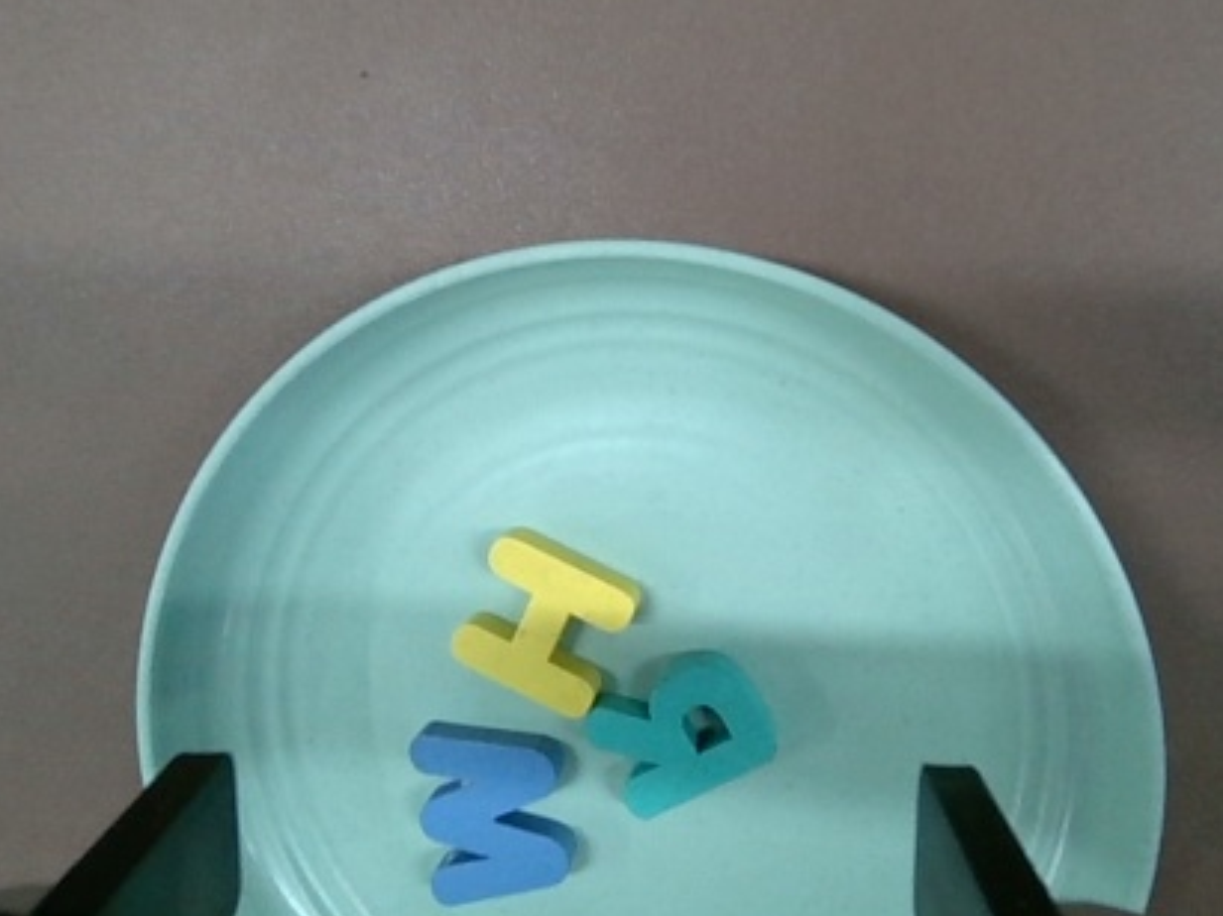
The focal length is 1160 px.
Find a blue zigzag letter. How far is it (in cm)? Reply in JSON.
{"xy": [507, 849], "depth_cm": 24.4}
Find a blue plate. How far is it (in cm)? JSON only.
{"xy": [831, 507], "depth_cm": 23.1}
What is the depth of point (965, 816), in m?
0.133
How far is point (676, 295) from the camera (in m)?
0.221
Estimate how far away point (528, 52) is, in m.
0.235
